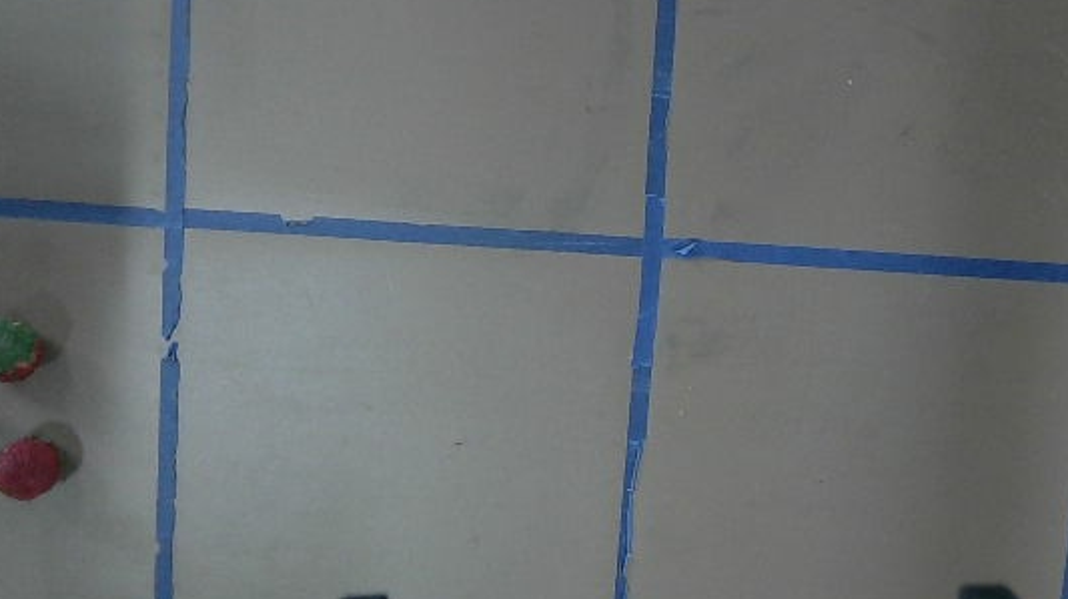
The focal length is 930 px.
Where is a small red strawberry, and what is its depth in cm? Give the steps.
Location: (27, 465)
Edge pixels: (26, 437), (26, 499)
Apparent size = 499 - 437 = 62 px
True size ≈ 3.1 cm
Distance from the camera = focal length · true size / apparent size = 930 · 3.1 / 62 = 46.5 cm
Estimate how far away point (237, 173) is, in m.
0.474
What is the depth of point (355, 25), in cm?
46.8
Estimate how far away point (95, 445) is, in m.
0.487
